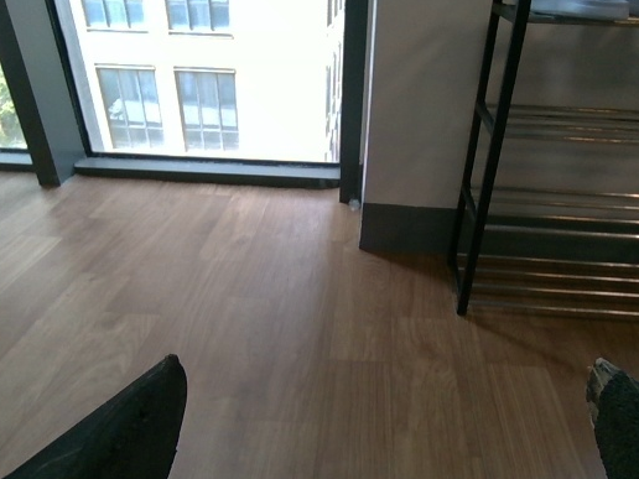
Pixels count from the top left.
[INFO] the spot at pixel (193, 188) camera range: 149 cm
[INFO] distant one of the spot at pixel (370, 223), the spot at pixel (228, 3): the spot at pixel (228, 3)
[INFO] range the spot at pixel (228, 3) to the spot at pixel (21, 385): 125 cm
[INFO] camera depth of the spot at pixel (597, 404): 9 cm
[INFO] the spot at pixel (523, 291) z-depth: 99 cm
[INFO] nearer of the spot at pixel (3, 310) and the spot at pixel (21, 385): the spot at pixel (21, 385)
